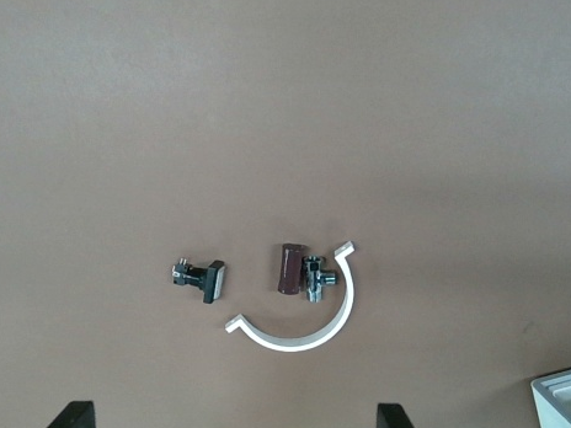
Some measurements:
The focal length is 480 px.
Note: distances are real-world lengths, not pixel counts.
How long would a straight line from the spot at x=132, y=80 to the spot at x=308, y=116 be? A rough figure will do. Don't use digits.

Twenty-one centimetres.

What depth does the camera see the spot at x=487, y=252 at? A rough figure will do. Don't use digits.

Sixty-two centimetres.

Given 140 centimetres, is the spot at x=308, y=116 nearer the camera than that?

Yes.

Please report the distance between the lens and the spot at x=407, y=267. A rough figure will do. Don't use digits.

Sixty-two centimetres.

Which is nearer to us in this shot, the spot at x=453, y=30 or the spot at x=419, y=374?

The spot at x=453, y=30.

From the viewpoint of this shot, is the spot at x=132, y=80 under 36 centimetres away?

No.

